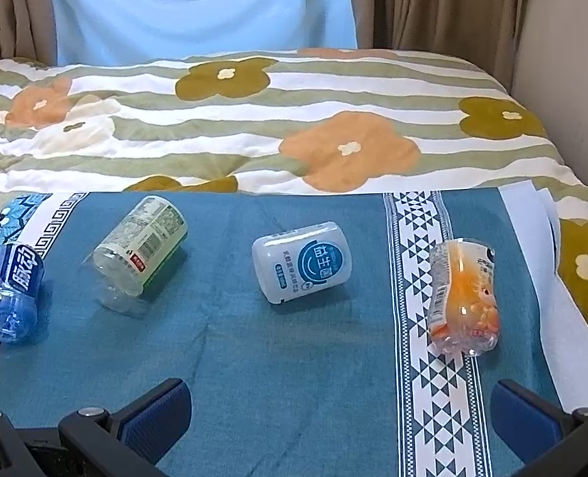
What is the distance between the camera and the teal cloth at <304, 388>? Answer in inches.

14.3 in

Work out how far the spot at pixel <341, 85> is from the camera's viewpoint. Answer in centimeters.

115.2 cm

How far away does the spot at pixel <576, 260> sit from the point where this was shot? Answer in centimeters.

58.5 cm

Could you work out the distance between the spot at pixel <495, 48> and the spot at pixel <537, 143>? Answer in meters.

0.671 m

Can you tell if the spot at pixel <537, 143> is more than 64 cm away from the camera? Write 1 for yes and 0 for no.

1

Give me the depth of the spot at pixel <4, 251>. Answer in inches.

16.5 in

